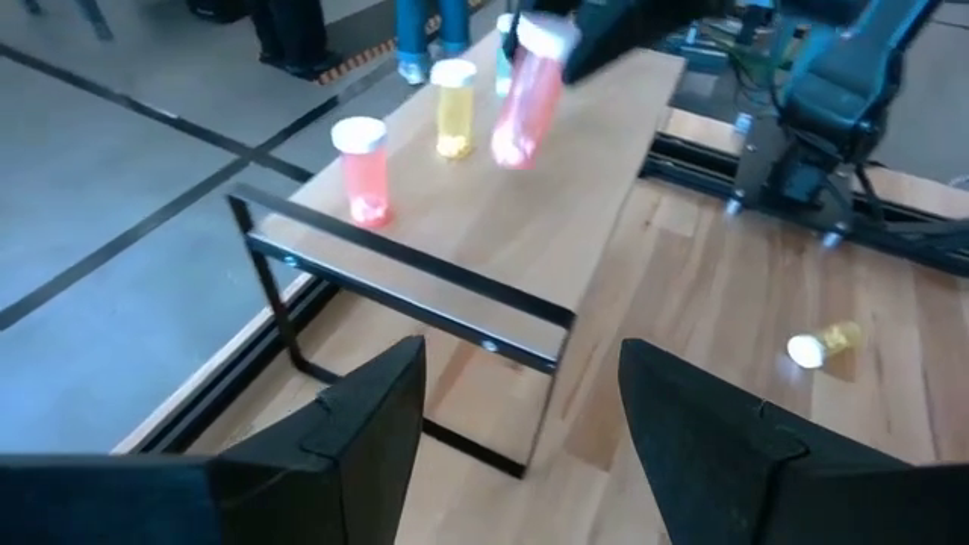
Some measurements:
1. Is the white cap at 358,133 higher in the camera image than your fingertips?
Yes.
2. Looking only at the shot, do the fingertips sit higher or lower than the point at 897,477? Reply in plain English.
In the shot, the fingertips appear higher than the point at 897,477.
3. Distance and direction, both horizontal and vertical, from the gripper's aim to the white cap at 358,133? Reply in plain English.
For the TCP to aim directly at the white cap at 358,133, the required in-plane correction is 3.2in left and 1.5in up.
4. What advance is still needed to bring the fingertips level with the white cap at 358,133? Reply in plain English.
Along the tool axis, the white cap at 358,133 sits beyond the tool tip by 7.0in.
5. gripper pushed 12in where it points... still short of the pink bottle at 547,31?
No
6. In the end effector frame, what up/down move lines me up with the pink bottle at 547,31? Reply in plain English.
In the gripper's frame, the pink bottle at 547,31 sits relative to its pointing line, up or down, at 3.2in up.
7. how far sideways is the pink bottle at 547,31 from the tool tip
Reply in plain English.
The horizontal offset in the image from the tool tip to the pink bottle at 547,31 is 0.5in right.
